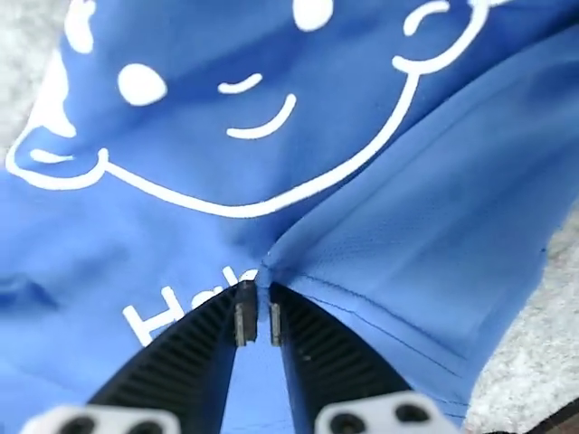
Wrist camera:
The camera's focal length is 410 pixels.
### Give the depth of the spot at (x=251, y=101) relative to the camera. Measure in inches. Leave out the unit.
4.1

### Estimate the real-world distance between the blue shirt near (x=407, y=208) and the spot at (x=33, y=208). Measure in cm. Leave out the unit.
10.5

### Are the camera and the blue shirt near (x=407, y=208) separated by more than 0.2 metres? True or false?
false

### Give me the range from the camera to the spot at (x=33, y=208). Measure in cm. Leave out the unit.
11.4

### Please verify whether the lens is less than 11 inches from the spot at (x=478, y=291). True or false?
true

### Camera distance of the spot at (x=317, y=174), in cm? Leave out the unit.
11.3

